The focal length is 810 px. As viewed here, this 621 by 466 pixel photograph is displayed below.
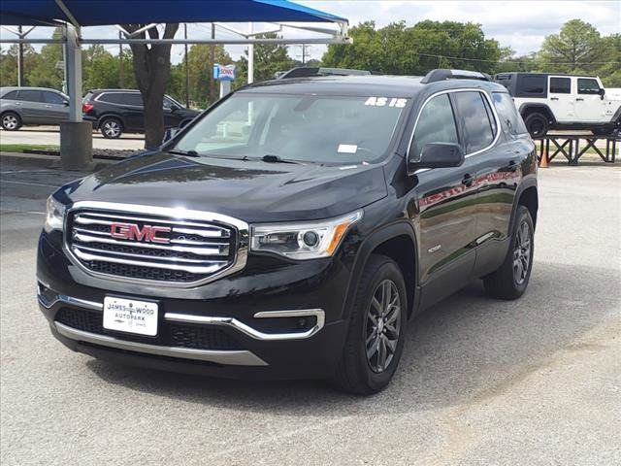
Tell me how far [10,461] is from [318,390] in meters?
1.69

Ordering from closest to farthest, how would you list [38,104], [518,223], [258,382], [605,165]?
[258,382], [518,223], [605,165], [38,104]

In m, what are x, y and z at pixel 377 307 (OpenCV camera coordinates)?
(0.38, 0.42, 4.56)

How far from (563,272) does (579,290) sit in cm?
84

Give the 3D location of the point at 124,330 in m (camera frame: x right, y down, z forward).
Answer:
(-0.94, 0.50, 4.13)

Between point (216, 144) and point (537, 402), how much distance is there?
2.64 metres

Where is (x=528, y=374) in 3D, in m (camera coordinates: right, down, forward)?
(1.35, 0.87, 5.04)

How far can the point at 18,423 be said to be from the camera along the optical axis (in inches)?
163

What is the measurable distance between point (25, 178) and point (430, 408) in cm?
1241

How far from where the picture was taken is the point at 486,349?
5539mm

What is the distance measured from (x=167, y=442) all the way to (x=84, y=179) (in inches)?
68.5

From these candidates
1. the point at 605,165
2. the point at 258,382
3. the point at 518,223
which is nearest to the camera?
the point at 258,382

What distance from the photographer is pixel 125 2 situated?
45.1 feet

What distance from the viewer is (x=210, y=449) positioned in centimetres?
385

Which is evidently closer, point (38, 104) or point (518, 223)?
point (518, 223)

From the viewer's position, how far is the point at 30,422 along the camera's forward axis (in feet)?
13.6

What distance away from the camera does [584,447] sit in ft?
13.0

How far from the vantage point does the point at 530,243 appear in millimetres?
7348

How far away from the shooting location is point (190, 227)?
402cm

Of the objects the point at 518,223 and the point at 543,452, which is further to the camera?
the point at 518,223

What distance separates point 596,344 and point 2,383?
3.94 metres

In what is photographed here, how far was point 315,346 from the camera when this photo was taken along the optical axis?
409 cm
